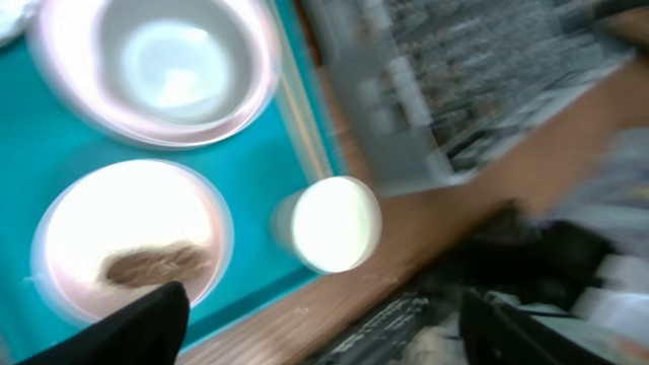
gripper centering move for the small bowl at <163, 65> = 14.8 centimetres left / 3.8 centimetres up.
measured depth of the teal plastic serving tray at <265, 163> = 34.8 centimetres.
approach-axis distance from the gripper tips to the small bowl at <163, 65> = 24.4 centimetres.
the small white round cup at <328, 223> sideways correction = 0.2 centimetres right.
the teal plastic serving tray lateral side vs the fingertips = Left.
the small white round cup at <328, 223> distance along gripper axis = 18.1 centimetres.
